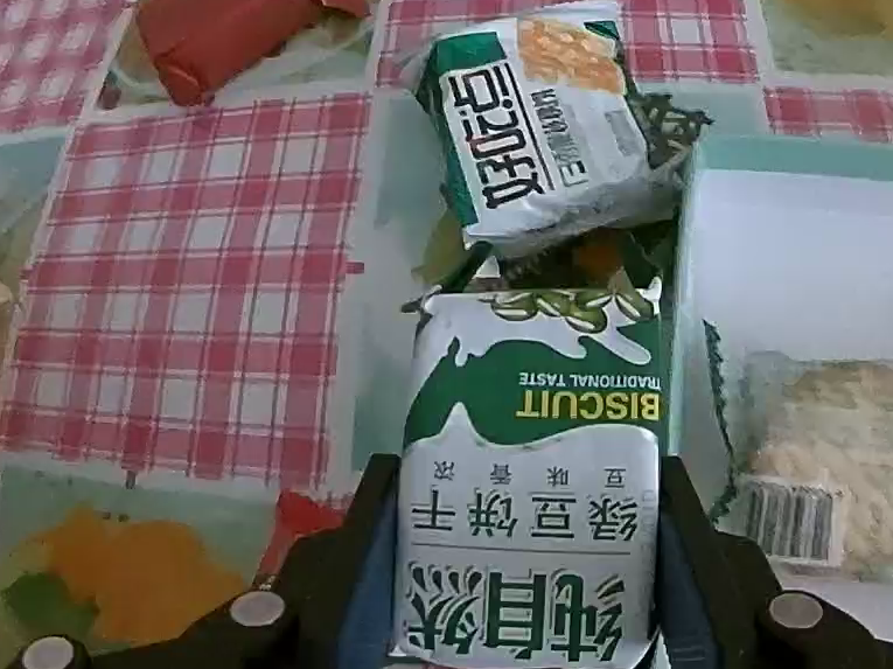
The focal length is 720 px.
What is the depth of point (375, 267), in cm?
20.0
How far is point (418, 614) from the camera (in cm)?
9.8
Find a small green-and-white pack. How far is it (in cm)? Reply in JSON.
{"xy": [539, 391], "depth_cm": 10.9}
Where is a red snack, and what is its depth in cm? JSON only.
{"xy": [209, 22], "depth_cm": 21.1}
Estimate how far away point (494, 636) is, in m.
0.10
